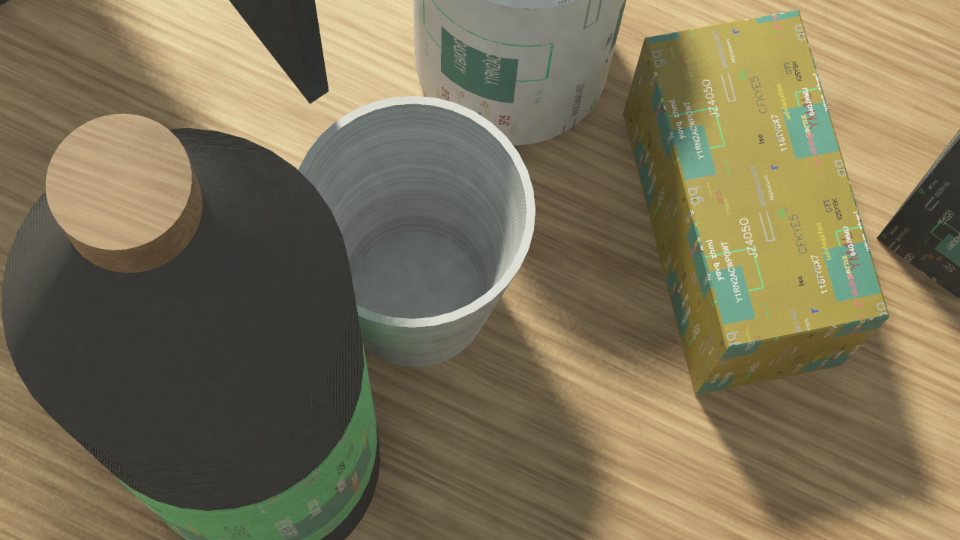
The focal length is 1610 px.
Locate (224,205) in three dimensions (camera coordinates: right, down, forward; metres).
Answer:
(-0.058, -0.014, 0.363)

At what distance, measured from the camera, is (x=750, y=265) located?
22.78 inches

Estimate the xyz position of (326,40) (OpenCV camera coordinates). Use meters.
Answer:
(-0.065, -0.097, 0.682)

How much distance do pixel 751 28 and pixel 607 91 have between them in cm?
8.9

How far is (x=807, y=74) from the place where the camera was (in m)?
0.602

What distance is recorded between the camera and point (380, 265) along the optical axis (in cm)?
64.9

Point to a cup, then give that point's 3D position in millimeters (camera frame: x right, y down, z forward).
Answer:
[424,220], at (-22, -20, 644)

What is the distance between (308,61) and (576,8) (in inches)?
3.83

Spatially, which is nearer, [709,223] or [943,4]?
[709,223]

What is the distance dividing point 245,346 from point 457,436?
0.872 ft

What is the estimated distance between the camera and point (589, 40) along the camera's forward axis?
1.928 ft

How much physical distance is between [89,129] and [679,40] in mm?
317

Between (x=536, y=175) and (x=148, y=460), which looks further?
(x=536, y=175)

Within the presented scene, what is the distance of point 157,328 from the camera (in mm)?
360

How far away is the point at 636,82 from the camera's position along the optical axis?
0.636 metres

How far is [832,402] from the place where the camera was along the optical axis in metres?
0.642

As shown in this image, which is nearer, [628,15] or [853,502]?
[853,502]

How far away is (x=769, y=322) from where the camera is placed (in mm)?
572
